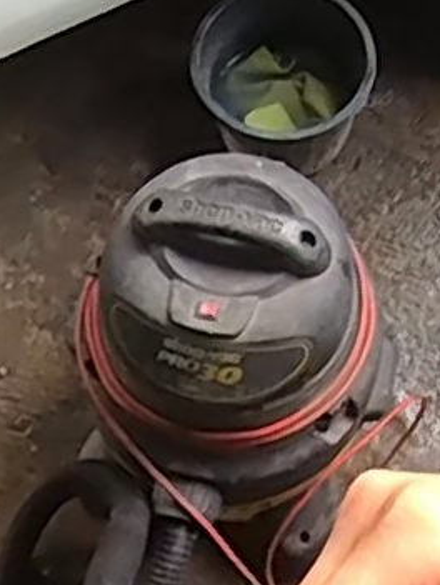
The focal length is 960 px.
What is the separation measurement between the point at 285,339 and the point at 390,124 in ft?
2.618

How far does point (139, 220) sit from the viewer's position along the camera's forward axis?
0.954 m

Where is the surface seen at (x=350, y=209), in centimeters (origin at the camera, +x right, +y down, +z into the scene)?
(21.7, -13.8, 159.4)

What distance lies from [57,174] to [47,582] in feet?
2.007

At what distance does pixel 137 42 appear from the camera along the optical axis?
1.632 m

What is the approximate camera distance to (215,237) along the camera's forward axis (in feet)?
3.037

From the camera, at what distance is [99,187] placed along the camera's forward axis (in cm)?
160.8

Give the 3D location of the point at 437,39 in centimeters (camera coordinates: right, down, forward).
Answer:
(36.8, -42.9, 157.6)

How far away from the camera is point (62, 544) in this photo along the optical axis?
1.426 metres

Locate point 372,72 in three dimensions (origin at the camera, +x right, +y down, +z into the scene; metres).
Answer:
(0.237, -0.343, 1.470)

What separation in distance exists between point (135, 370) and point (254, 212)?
20.3cm

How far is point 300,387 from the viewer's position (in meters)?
0.995

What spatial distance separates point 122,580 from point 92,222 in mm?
762

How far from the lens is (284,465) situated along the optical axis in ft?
3.616

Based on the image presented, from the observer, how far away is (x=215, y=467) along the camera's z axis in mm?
1077

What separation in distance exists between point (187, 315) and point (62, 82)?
844 millimetres

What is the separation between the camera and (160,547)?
44.09 inches

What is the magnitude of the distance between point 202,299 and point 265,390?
0.116 metres
